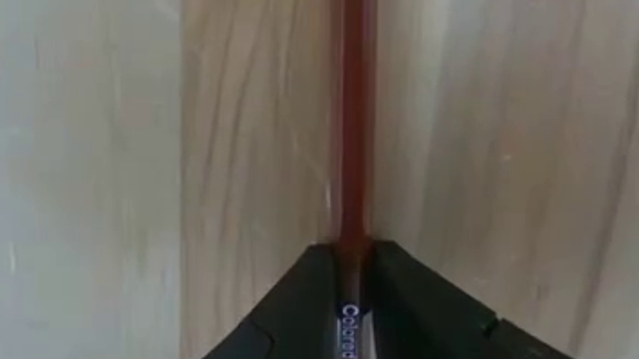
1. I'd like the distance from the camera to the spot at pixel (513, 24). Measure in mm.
70 millimetres
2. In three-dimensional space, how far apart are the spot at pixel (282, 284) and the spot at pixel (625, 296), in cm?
4.9 centimetres
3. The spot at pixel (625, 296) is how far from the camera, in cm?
8.5 centimetres
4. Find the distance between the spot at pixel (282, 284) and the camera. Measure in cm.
8.2 centimetres
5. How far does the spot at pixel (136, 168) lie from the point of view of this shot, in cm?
7.7 centimetres
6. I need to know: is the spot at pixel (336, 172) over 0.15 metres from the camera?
No
